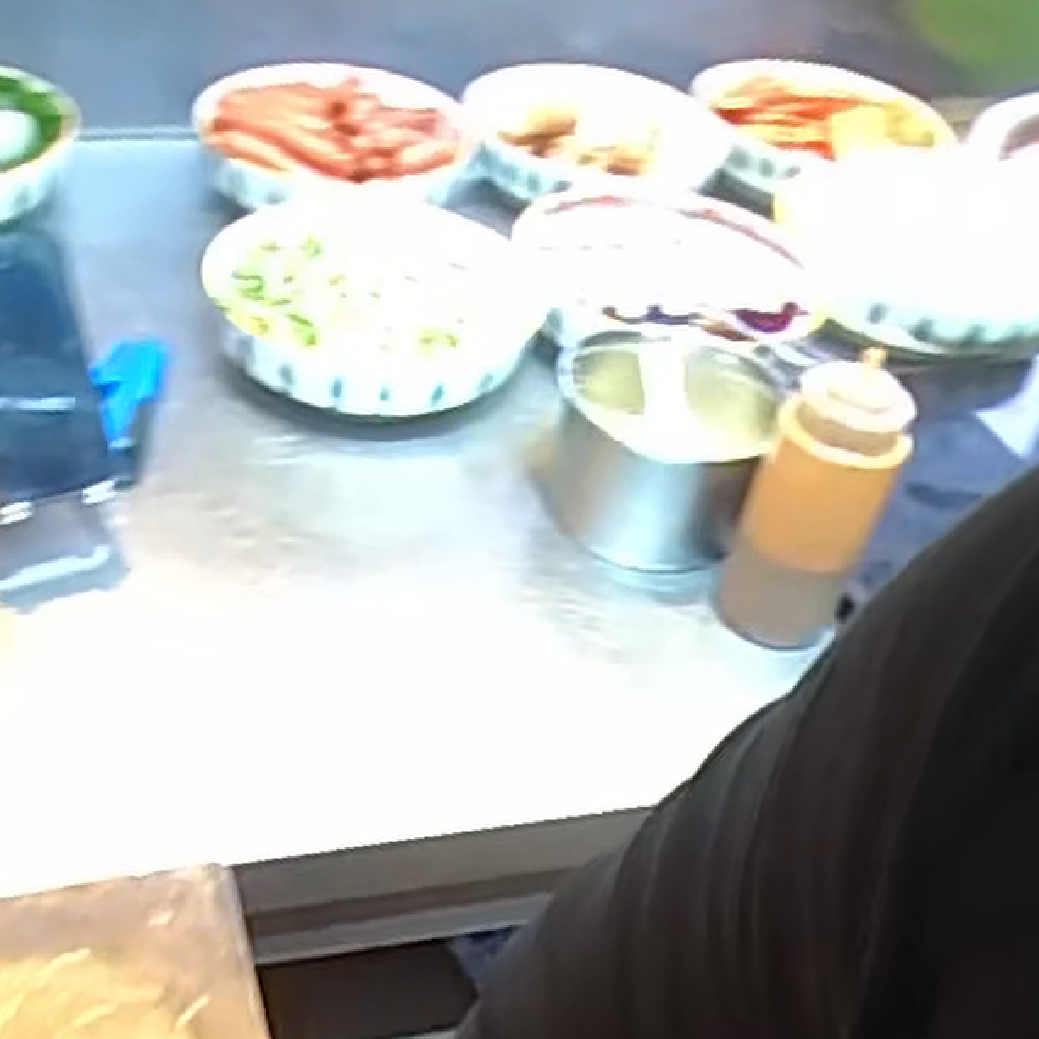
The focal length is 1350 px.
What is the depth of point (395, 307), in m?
0.92
